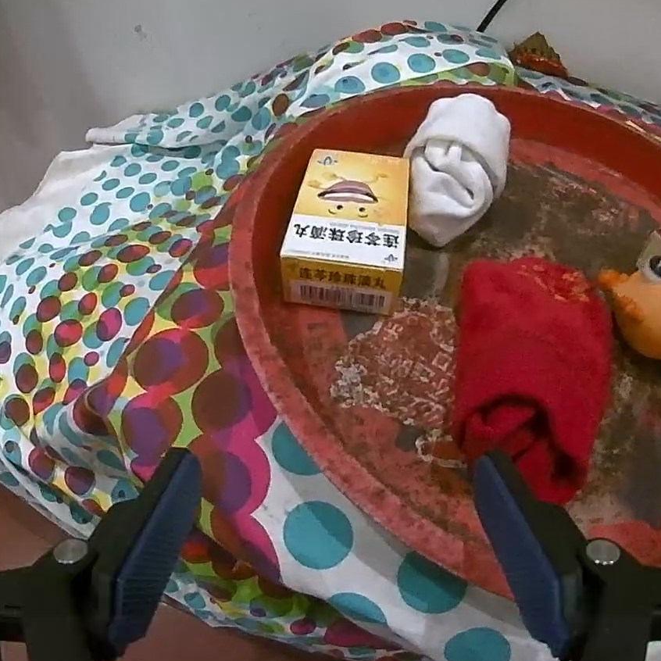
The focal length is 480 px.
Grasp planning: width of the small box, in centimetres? 5.0 centimetres.
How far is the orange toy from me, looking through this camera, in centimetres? 17.0 centimetres.
